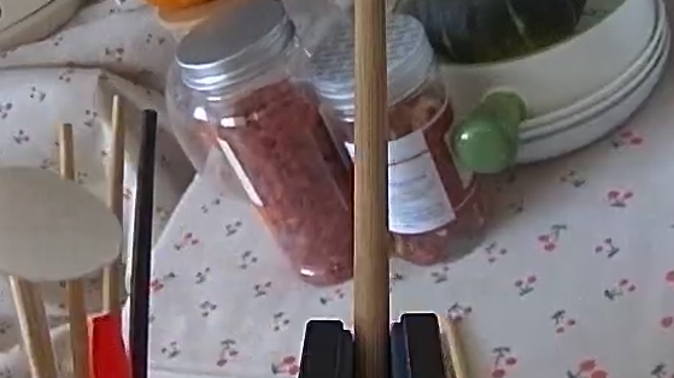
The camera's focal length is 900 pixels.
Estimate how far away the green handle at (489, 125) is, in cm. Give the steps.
Actual size ≈ 4.2 cm
Endpoints: (478, 173), (498, 92)
Apparent size = sqrt((498 - 478)^2 + (173 - 92)^2) = 83 px
Distance from the camera = focal length * actual size / apparent size = 900 * 4.2 / 83 = 45.5 cm
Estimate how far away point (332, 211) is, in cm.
45.7
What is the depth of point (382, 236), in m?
0.13
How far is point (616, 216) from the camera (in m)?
0.44
